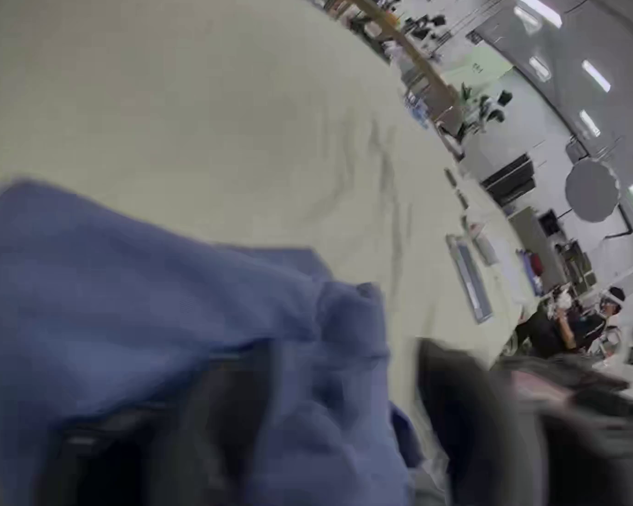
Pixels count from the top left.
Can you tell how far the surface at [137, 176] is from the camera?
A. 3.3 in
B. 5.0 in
B.
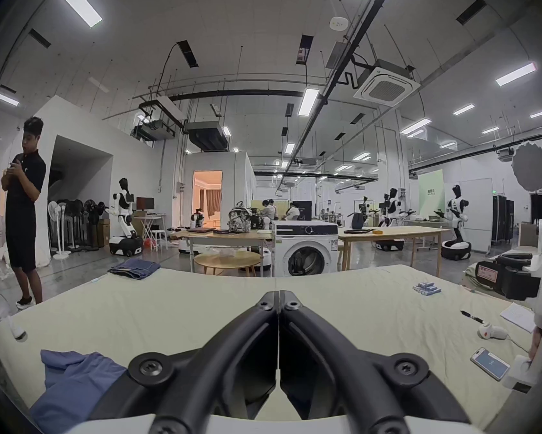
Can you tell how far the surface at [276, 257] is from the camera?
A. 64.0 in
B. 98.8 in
A.
